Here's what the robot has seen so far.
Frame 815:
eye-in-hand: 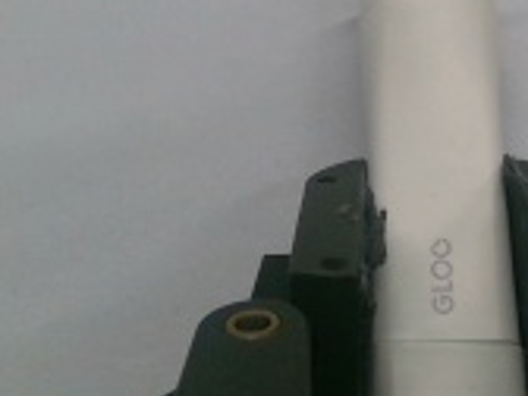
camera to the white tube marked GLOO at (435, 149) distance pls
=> 8.5 cm
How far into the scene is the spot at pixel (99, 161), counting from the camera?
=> 12.8 cm
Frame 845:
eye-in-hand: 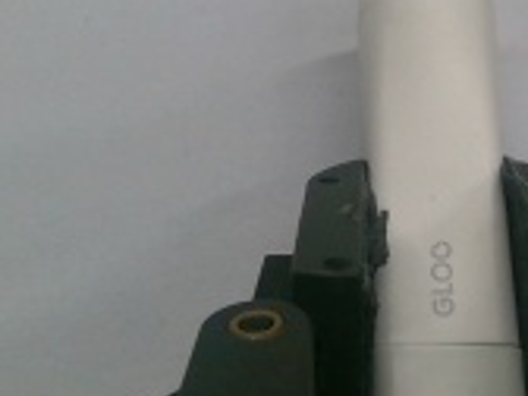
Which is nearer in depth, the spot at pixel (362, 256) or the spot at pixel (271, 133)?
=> The spot at pixel (362, 256)
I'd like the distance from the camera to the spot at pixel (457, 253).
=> 7.9 cm
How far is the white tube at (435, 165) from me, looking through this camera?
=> 8.4 cm
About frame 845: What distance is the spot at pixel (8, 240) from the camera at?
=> 12.4 cm
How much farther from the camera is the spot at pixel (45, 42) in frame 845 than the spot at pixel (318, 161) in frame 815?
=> 2.7 cm
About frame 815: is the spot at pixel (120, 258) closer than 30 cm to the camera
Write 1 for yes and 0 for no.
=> 1
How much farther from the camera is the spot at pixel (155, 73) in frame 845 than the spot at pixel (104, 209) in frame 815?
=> 2.1 cm
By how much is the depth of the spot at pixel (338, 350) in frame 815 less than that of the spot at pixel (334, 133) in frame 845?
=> 6.1 cm
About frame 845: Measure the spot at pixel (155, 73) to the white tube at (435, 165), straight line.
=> 7.6 cm
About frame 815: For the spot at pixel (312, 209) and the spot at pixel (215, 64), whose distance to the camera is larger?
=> The spot at pixel (215, 64)
